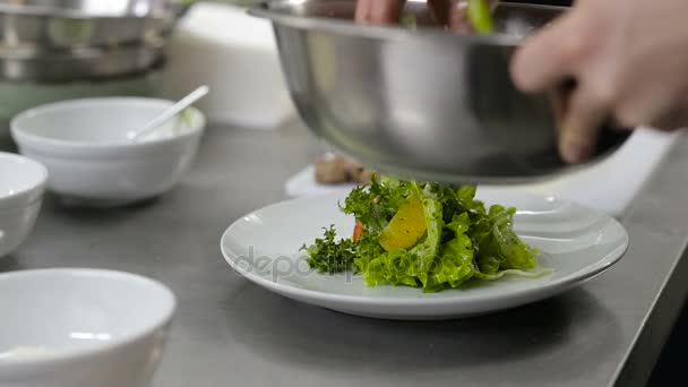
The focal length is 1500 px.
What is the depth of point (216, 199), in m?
1.269
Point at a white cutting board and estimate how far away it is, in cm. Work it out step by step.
Location: (574, 186)
Edge pixels: (289, 192), (662, 158)
Span in pixels = √((662 − 289)² + (192 − 158)²) = 375 px
Physical span ≈ 32.5 cm
Distance from the camera = focal length × physical span ÷ span in pixels = 1500 × 32.5 ÷ 375 = 130.0 cm
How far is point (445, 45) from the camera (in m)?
0.800
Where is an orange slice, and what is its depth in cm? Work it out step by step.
Location: (405, 226)
Edge pixels: (386, 250), (422, 204)
Span in pixels = √((422 − 386)² + (250 − 204)²) = 58 px
Physical span ≈ 4.0 cm
Distance from the camera = focal length × physical span ÷ span in pixels = 1500 × 4.0 ÷ 58 = 103.4 cm
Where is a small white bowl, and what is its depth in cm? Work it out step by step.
Location: (106, 147)
Edge pixels: (14, 138), (195, 154)
Span in pixels = √((195 − 14)² + (154 − 138)²) = 182 px
Physical span ≈ 14.6 cm
Distance from the camera = focal length × physical span ÷ span in pixels = 1500 × 14.6 ÷ 182 = 120.3 cm
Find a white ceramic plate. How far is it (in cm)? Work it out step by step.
Location: (346, 292)
Edge pixels: (228, 261), (625, 251)
Span in pixels = √((625 − 228)² + (261 − 251)²) = 397 px
Physical span ≈ 28.1 cm
Distance from the camera = focal length × physical span ÷ span in pixels = 1500 × 28.1 ÷ 397 = 106.2 cm
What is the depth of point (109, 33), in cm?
134.1
